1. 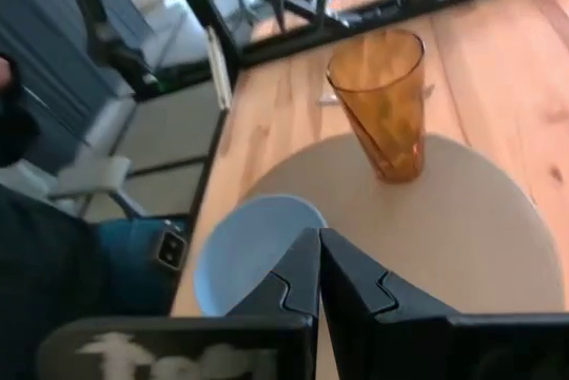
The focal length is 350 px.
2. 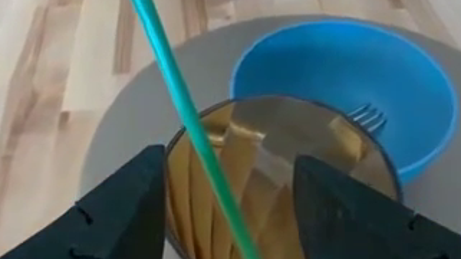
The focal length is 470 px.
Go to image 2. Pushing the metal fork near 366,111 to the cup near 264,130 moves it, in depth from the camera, closer
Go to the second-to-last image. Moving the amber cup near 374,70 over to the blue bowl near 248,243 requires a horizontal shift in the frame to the left.
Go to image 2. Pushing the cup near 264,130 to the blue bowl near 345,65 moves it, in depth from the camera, farther
